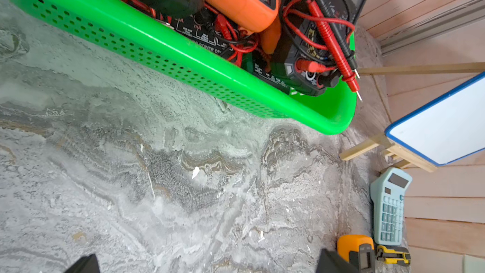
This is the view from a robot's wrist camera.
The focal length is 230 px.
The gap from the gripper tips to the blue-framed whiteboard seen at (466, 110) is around 44.2 cm.
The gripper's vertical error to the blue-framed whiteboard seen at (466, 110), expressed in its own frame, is 3.7 cm down.
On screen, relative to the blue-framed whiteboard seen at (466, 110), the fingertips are lower.
